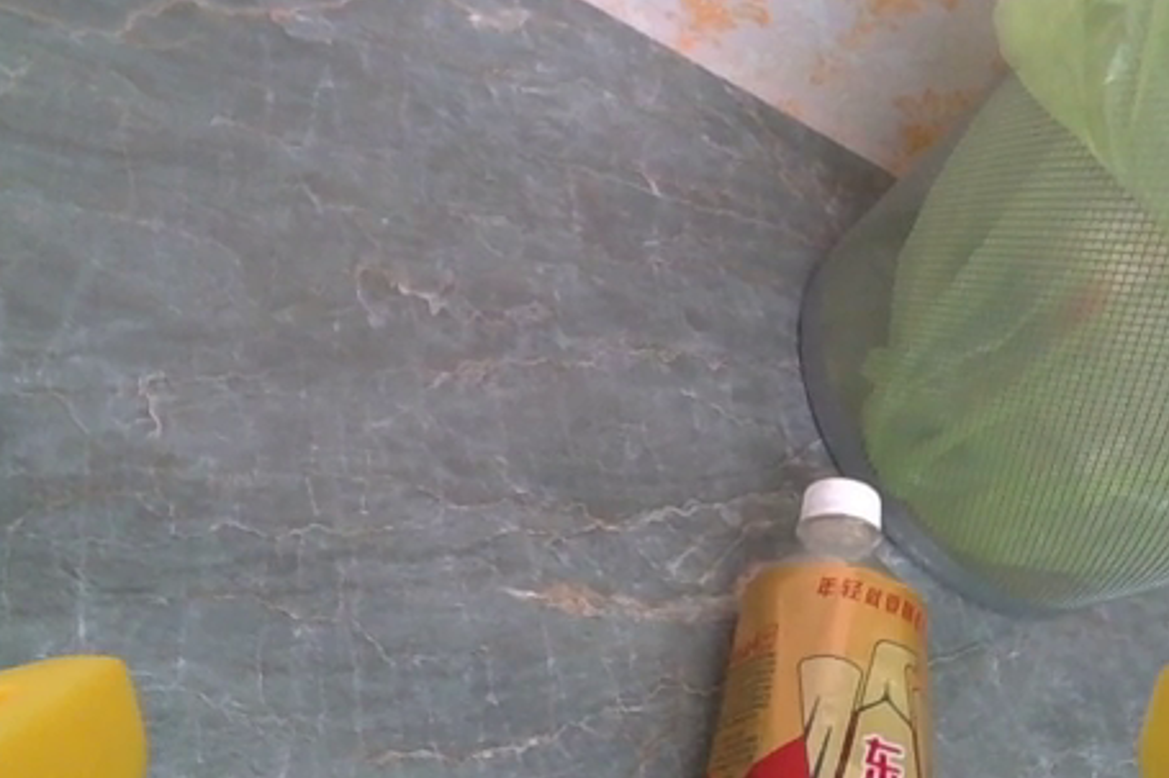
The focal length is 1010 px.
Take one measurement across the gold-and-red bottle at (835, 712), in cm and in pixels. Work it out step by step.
Actual size ≈ 6.6 cm
Opposite edges: (723, 712), (928, 712)
Size in the image = 928 − 723 = 205 px
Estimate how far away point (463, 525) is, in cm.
35.4
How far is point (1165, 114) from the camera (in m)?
0.291
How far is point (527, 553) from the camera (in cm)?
36.0
